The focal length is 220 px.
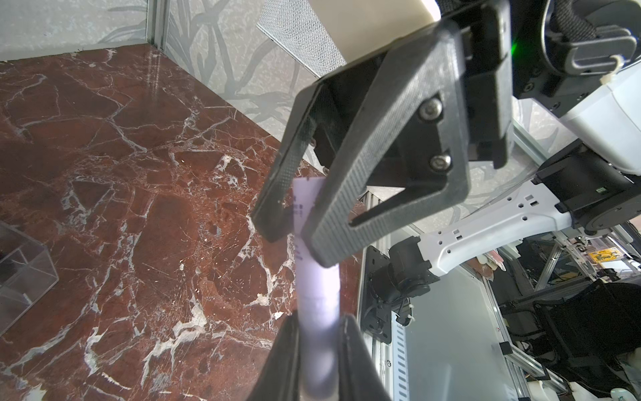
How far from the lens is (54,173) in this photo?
0.999 feet

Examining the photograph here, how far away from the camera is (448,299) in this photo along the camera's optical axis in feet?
2.15

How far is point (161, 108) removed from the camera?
0.47 metres

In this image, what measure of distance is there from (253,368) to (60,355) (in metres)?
0.20

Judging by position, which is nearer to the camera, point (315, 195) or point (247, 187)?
point (315, 195)

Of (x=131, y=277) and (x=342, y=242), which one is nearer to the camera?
(x=342, y=242)

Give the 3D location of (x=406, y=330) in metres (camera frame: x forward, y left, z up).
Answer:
(0.494, -0.191, -0.269)

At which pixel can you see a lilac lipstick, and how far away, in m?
(317, 289), 0.081 m

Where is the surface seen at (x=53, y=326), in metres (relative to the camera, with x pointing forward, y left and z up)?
(0.230, 0.272, -0.122)

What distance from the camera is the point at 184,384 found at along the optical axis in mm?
258

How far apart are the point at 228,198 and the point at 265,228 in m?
0.37

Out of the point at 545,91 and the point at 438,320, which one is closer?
the point at 545,91

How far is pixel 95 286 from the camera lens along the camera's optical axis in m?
0.26

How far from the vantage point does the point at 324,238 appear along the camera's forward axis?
0.07 meters

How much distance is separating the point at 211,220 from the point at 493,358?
2.611ft

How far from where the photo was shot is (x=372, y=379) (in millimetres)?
61

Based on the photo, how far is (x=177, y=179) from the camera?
1.312ft

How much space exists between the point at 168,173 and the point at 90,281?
18.8cm
